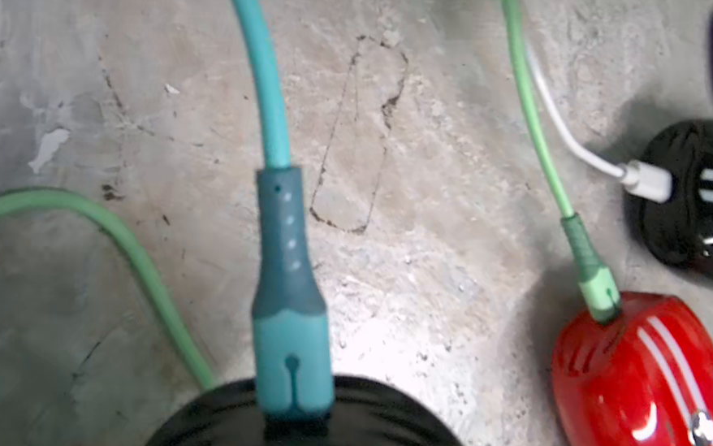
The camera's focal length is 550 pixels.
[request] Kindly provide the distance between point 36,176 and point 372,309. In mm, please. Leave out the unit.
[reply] 93
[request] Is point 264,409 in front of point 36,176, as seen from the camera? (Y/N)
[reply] Y
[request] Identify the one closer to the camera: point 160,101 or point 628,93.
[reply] point 160,101
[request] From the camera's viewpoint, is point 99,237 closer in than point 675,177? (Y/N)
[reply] Y
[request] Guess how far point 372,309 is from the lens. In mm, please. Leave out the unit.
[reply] 159
